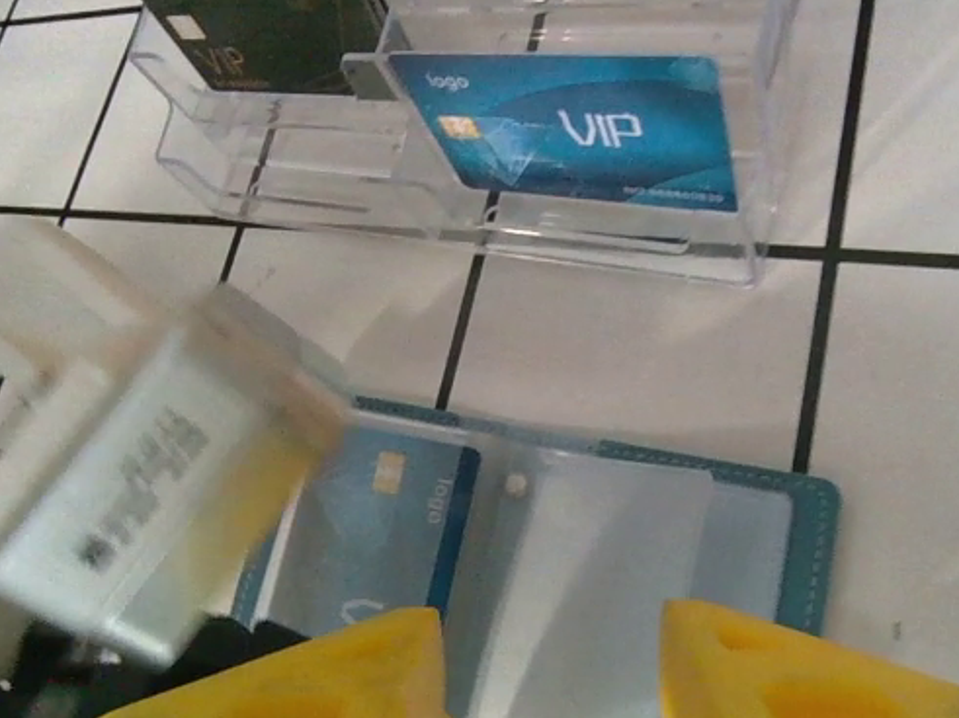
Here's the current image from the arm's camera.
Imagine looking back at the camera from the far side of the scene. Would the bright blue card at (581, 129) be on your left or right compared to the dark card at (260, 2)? Left.
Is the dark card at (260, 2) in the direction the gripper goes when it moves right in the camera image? No.
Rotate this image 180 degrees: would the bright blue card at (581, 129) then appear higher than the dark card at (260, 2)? Yes.
